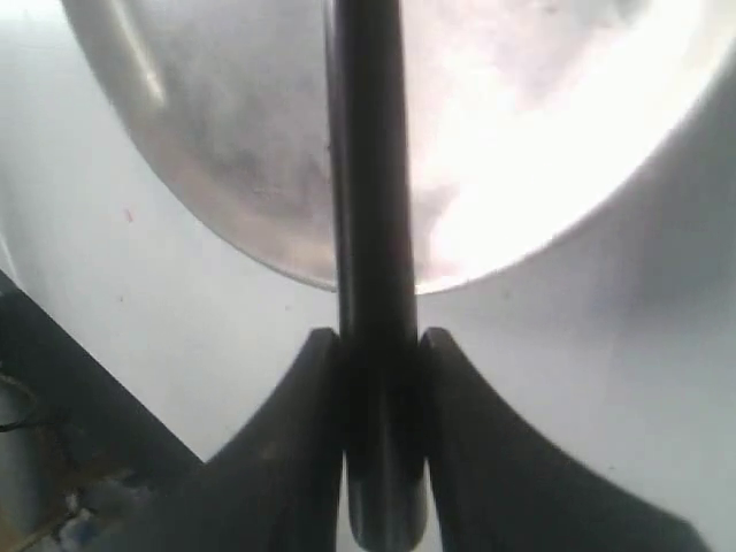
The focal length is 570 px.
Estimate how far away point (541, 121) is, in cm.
15.0
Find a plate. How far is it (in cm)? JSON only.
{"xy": [231, 138], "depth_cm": 23.0}
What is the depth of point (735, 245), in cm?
12.9
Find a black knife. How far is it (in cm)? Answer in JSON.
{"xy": [370, 207], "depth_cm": 10.9}
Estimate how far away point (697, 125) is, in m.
0.126
